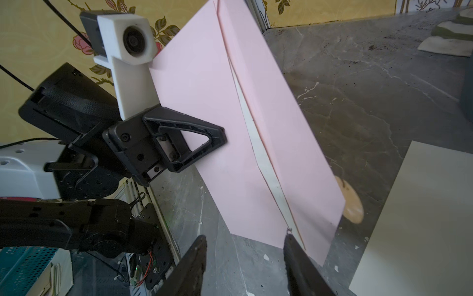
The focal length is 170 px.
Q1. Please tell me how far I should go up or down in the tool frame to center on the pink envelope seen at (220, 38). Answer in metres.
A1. You'd move 0.099 m up.

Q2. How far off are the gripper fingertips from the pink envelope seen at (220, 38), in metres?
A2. Distance is 0.115 m.

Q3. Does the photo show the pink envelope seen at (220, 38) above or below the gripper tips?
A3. In the photo, the pink envelope seen at (220, 38) is above the gripper tips.

